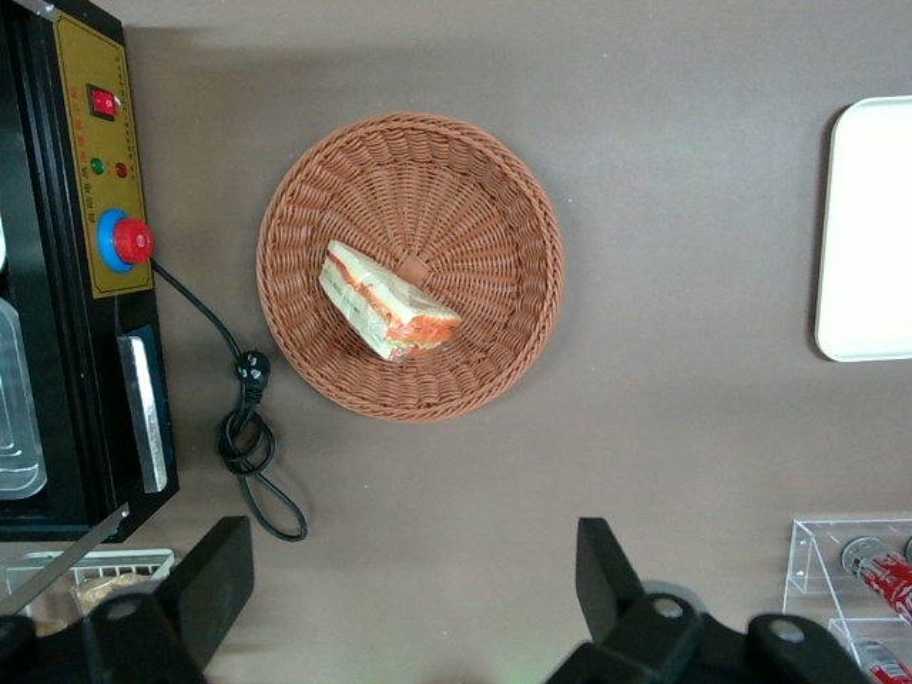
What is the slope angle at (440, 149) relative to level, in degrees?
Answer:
58
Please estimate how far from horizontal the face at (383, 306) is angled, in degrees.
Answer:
43
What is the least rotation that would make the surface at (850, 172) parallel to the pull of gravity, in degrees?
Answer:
89
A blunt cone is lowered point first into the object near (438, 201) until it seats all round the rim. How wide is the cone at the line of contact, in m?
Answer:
0.273
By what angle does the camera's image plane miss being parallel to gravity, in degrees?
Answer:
79
